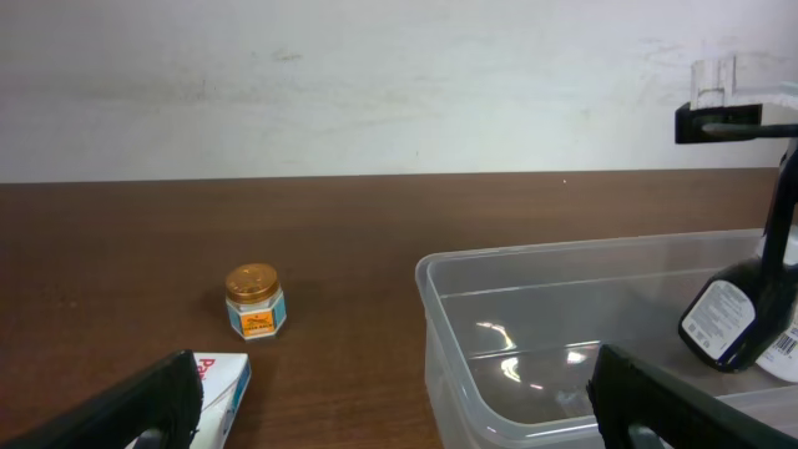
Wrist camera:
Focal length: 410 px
Give your best guess for how wide the small jar seen at (254,301) is. Give it in inches. Just the number. 1.6
How far back from the lens is the small jar seen at (254,301) (inches)? Just the number. 12.0
Before I go further, how long is the small jar seen at (254,301) (inches)? Just the number. 2.3
